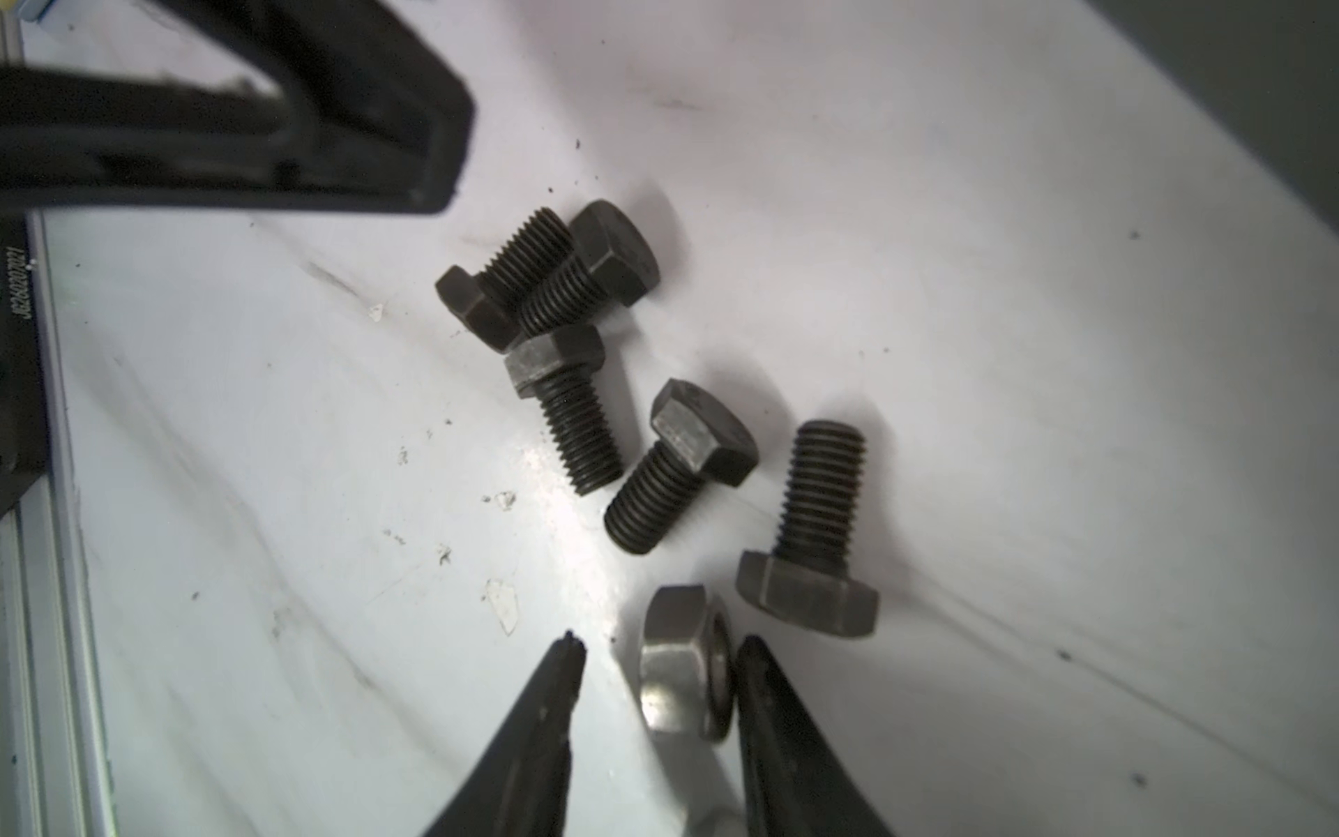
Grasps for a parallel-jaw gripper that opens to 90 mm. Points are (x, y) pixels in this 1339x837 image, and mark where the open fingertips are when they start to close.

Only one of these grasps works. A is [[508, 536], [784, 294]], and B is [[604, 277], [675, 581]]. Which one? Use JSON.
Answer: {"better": "A", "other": "blocked"}

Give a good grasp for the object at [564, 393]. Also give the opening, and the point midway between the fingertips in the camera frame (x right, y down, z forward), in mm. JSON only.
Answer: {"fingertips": [[541, 496], [743, 338]], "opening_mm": 59, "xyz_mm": [-4, 6, 108]}

